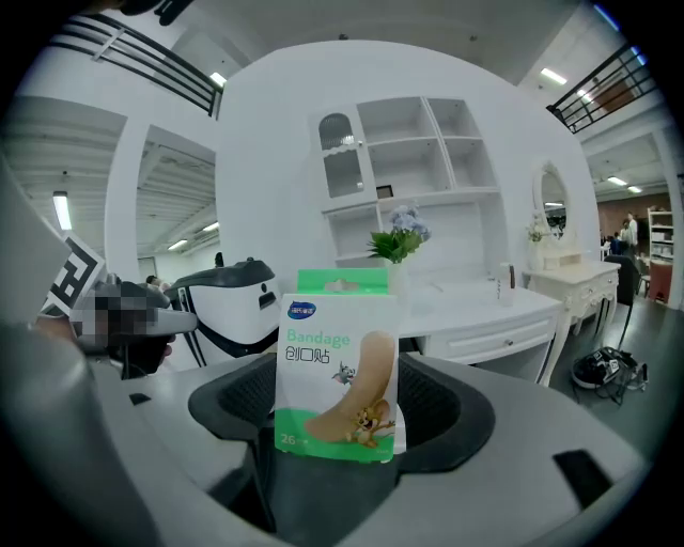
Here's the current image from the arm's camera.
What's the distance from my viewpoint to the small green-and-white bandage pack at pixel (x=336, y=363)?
around 3.0 inches
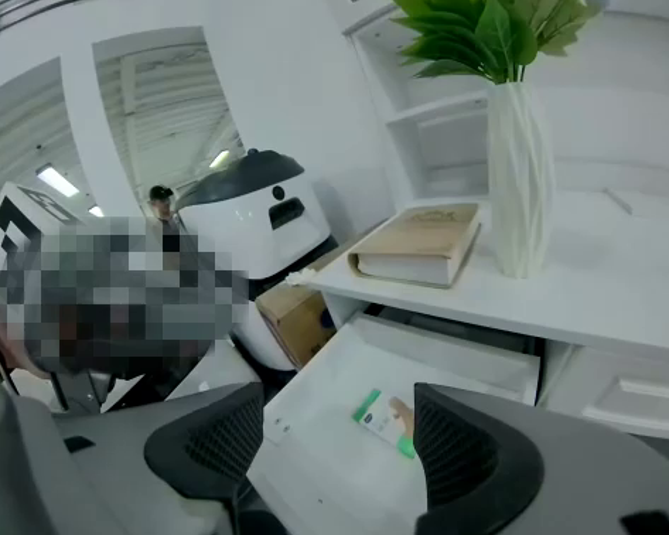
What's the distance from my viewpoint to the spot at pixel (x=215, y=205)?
around 25.0 inches
